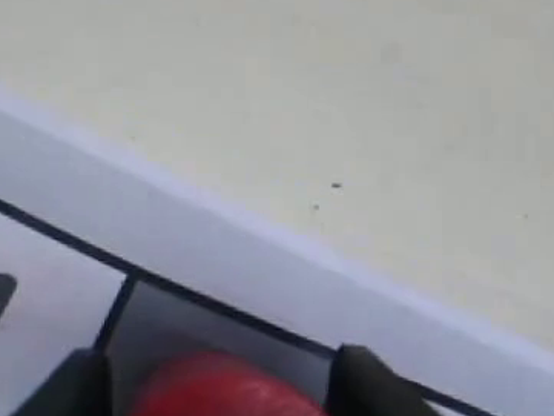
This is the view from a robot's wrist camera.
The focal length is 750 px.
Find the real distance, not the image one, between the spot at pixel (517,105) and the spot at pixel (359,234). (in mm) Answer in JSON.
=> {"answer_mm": 44}
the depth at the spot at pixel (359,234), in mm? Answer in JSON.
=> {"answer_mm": 156}
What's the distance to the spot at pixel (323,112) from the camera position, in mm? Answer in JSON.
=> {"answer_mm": 158}
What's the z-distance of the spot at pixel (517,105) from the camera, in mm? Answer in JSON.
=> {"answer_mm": 166}
